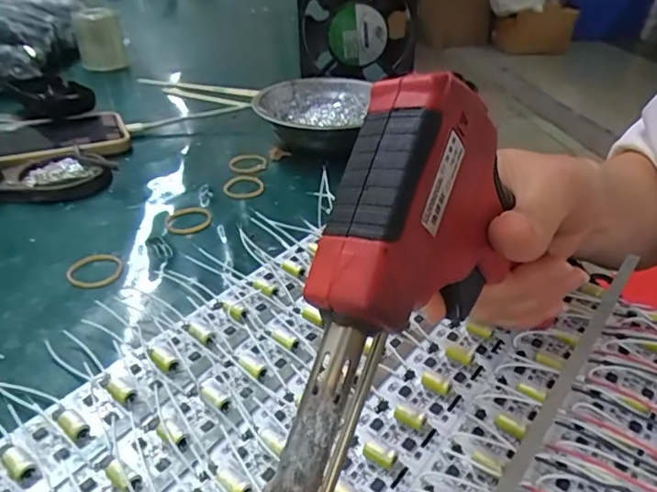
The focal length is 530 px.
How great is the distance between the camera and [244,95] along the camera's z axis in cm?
59.2

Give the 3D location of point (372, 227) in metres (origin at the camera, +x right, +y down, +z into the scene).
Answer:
(0.013, -0.005, 0.154)

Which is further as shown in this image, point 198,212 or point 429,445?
point 198,212

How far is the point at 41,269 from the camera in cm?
31.8

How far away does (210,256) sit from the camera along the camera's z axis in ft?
1.04

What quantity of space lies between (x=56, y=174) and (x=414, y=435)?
34.1 cm

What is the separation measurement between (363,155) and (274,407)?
0.12m

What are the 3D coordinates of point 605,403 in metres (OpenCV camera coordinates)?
(0.122, 0.069, 0.234)

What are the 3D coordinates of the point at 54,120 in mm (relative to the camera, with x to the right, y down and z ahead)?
(-261, -119, 508)

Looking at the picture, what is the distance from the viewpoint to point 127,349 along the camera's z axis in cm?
25.6

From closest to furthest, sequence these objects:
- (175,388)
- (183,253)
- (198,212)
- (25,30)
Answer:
(175,388) → (183,253) → (198,212) → (25,30)

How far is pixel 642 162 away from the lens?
0.37 m

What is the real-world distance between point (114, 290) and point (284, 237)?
0.340 feet

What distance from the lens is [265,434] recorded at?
0.21 m

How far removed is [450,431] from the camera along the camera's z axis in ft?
0.73

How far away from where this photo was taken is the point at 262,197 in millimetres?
389

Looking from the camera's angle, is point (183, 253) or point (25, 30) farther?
point (25, 30)

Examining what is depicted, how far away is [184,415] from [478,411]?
126mm

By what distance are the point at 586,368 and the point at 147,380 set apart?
20.4 cm

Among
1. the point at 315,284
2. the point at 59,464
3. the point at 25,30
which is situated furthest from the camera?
the point at 25,30

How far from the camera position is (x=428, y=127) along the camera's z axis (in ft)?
0.53

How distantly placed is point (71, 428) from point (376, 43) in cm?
45.7

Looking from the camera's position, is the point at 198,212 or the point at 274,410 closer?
the point at 274,410
